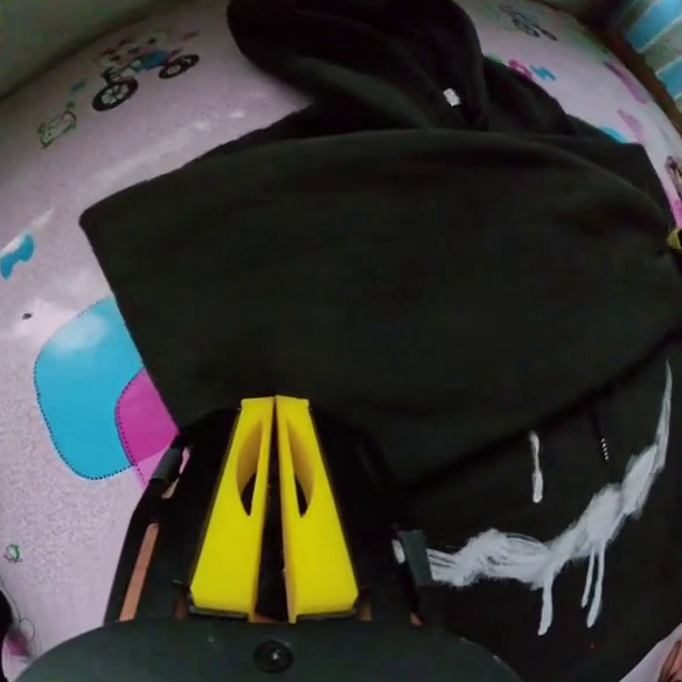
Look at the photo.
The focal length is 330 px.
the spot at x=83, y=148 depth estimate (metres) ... 0.238
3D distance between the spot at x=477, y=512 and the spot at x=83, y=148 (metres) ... 0.476
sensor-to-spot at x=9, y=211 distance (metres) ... 0.215
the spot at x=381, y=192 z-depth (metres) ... 0.214
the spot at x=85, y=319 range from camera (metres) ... 0.206
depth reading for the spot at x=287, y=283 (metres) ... 0.197
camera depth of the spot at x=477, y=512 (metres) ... 0.210
